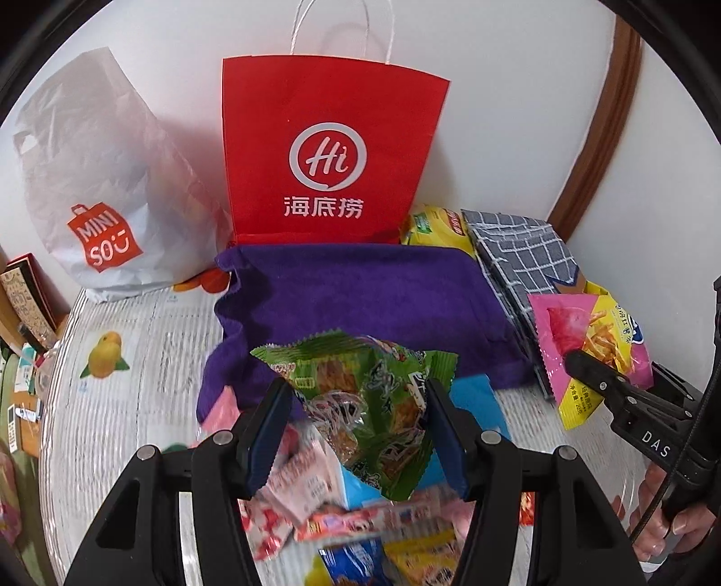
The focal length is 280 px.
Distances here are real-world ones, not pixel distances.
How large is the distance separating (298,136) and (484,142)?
0.344 metres

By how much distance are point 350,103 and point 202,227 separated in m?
0.223

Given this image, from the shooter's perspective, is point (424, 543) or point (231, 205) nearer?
point (424, 543)

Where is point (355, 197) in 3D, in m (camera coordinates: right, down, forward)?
(-0.001, -0.138, 0.309)

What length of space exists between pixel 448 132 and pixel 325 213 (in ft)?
0.859

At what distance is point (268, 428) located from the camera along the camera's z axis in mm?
79

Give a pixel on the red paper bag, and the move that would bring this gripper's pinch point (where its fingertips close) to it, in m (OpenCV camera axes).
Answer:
[329,153], offset (-0.028, -0.205, 0.130)

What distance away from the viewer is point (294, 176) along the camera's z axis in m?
0.274

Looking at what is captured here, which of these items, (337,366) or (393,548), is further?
(393,548)

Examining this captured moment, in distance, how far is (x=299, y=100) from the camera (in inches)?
8.08

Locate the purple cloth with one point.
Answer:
[360,293]

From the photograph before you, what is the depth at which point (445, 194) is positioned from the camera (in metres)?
0.461

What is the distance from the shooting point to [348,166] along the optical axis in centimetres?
27.5

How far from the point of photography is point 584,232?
479 mm

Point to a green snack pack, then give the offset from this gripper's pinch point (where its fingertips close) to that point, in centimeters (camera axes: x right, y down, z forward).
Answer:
(360, 396), offset (0.2, -0.8, -4.4)

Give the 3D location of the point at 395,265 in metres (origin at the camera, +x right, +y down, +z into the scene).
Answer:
(0.056, -0.068, 0.384)

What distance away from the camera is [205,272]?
336mm

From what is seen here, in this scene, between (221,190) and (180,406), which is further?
(221,190)

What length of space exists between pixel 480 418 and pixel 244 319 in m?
0.252

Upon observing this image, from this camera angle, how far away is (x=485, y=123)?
354 millimetres
